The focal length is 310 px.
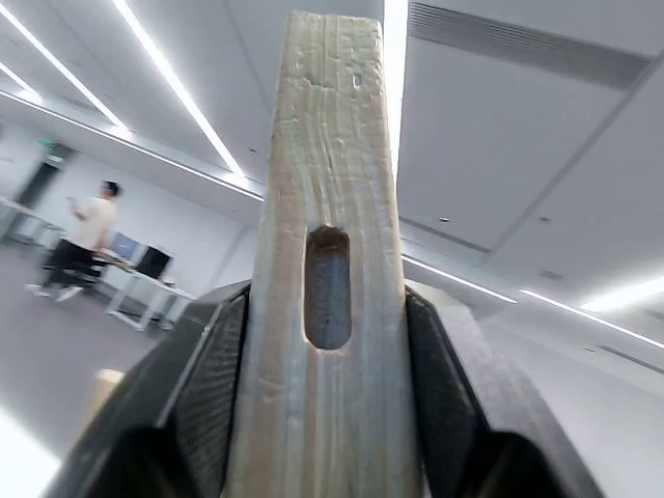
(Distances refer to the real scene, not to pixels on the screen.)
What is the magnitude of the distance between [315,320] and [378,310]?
0.053 ft

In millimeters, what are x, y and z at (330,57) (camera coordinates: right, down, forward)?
(0, -80, 120)

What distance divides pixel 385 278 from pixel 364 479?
4.6 cm

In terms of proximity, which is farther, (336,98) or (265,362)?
(336,98)

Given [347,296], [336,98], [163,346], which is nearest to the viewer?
[163,346]

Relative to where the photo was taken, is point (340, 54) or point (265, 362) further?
point (340, 54)

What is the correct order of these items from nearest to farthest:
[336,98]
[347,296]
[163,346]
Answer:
[163,346], [347,296], [336,98]

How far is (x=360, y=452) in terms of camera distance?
70mm

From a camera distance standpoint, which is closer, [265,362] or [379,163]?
[265,362]

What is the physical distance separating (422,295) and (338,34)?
0.112 meters

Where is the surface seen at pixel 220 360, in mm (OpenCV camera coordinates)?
(-23, 19, 65)

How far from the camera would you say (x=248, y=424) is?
70 millimetres

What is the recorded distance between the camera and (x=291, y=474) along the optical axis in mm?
68

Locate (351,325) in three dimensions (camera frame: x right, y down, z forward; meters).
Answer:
(0.005, 0.015, 0.079)

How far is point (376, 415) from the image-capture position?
7.0 cm

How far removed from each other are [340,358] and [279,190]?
0.052 m

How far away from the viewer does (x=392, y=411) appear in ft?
0.230

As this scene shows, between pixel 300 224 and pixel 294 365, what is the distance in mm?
39

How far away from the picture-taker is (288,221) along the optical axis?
0.090m

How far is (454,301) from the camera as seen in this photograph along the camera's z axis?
0.073 meters

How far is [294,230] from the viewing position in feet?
0.291

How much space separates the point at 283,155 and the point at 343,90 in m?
0.037

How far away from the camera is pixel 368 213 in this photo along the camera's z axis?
9.1cm
